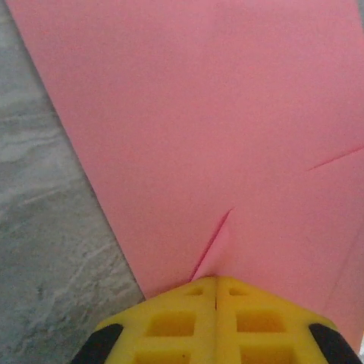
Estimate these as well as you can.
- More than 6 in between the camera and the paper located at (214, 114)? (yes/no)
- no
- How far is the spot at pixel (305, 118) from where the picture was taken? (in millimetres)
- About 94 mm.
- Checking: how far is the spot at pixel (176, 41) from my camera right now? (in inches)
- Approximately 2.8 in.
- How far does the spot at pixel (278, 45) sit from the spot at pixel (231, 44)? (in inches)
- approx 0.6 in
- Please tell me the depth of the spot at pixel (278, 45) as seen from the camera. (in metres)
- 0.083 m or so.
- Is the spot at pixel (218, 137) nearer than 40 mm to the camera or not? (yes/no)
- no
